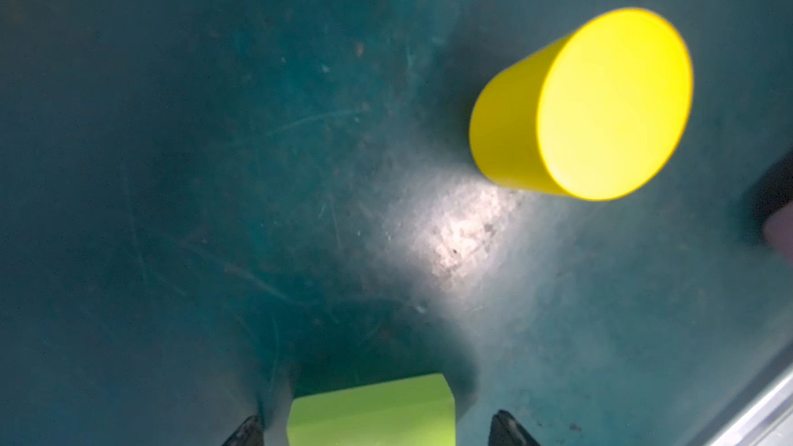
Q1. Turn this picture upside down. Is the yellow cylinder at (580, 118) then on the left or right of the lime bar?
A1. left

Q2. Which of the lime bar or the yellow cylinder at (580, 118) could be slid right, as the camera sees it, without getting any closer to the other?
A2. the yellow cylinder

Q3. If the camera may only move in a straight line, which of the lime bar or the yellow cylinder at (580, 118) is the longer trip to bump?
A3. the lime bar

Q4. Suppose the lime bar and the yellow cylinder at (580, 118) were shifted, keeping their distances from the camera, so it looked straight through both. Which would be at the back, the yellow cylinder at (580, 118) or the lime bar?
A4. the lime bar

